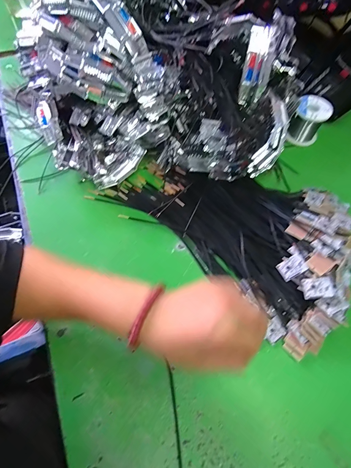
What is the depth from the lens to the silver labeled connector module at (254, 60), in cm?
38.5
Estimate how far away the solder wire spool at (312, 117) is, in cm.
50.4
